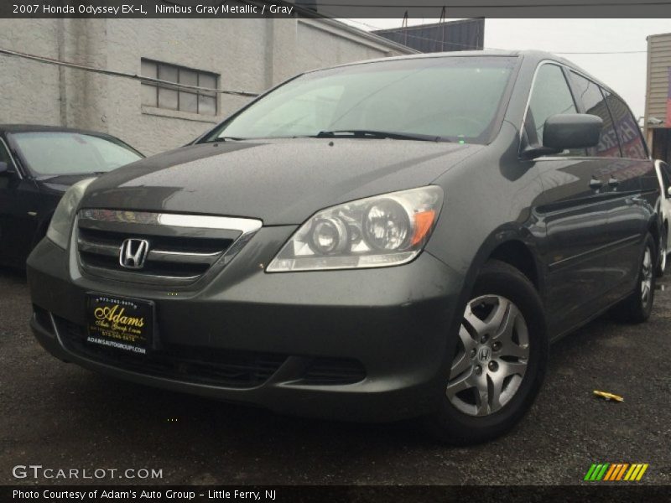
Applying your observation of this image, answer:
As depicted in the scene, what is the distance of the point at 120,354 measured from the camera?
2389mm

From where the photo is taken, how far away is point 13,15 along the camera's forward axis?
9.86 meters

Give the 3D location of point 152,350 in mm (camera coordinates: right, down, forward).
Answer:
(-596, 323, 2238)

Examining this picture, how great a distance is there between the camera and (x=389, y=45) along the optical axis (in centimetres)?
1842

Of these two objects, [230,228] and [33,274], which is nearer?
[230,228]

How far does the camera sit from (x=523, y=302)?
261 cm

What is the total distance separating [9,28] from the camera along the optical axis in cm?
984

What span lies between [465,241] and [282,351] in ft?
2.32

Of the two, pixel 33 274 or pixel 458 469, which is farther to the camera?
pixel 33 274

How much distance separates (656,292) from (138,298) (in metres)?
5.17

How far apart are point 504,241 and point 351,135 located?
90 centimetres

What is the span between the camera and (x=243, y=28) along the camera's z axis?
13.8 m

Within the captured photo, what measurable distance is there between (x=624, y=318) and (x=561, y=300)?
1896 millimetres

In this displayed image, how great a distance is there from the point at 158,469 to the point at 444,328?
3.41 ft

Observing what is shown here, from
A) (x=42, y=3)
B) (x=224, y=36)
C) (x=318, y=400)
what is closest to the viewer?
(x=318, y=400)

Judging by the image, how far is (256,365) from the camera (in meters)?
2.19

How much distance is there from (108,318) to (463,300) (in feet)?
3.89

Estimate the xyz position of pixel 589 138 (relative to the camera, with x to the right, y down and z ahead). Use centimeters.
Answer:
(111, -49, 301)

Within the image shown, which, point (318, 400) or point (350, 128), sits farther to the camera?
point (350, 128)

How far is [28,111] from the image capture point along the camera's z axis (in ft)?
33.8

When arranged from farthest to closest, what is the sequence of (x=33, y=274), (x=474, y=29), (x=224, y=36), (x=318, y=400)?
(x=474, y=29)
(x=224, y=36)
(x=33, y=274)
(x=318, y=400)

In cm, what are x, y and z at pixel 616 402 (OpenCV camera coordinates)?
(124, 67, 304)

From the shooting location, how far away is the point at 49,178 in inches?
221
